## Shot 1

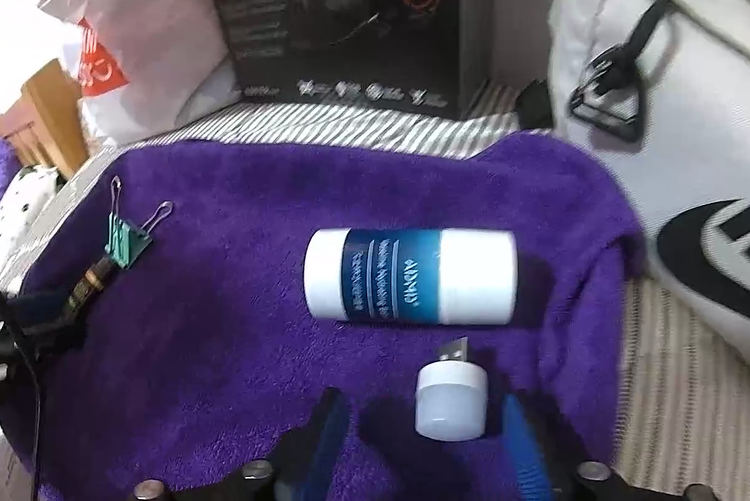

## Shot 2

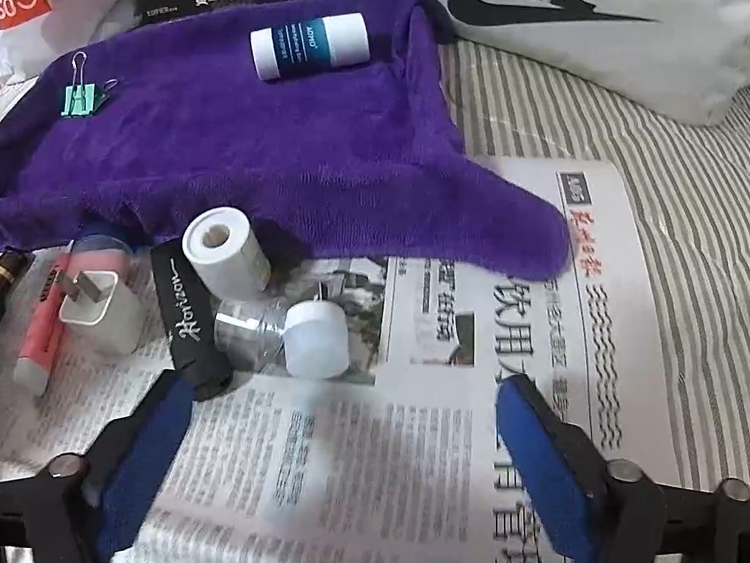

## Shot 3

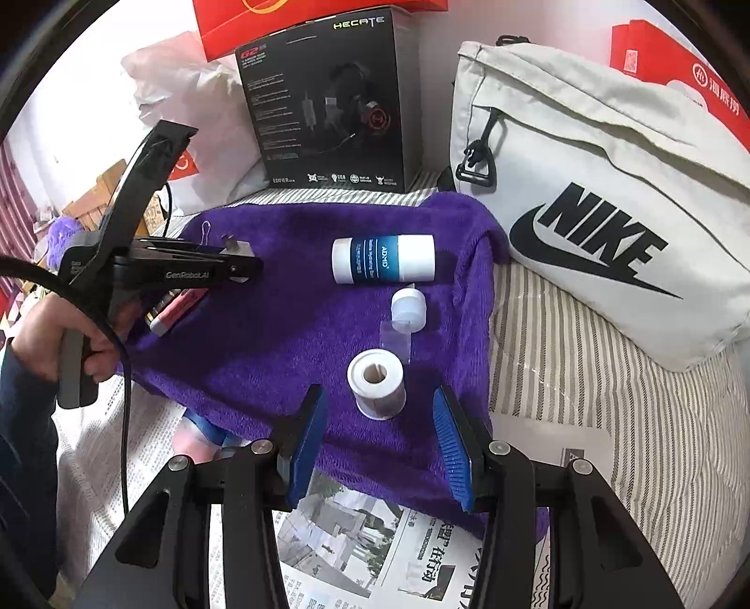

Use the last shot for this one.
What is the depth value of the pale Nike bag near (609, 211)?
approx. 13.7 centimetres

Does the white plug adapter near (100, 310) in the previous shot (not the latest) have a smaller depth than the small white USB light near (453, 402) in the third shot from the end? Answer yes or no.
no

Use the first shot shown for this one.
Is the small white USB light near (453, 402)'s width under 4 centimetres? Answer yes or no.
yes

